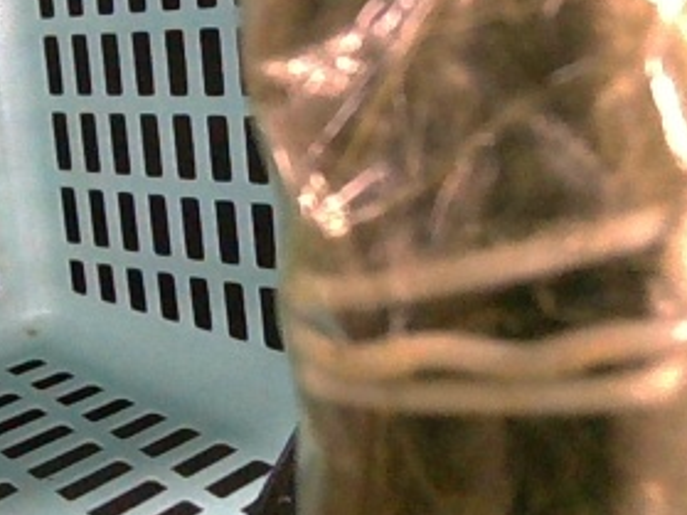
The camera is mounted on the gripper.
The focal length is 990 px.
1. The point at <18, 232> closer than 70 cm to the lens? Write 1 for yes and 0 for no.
1
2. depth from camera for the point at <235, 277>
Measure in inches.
11.5 in.
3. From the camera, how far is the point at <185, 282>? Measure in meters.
0.307 m.
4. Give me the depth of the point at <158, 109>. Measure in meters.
0.295 m.
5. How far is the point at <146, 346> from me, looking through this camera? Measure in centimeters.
32.4 cm.
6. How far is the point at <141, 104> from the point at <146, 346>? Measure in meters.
0.080 m.
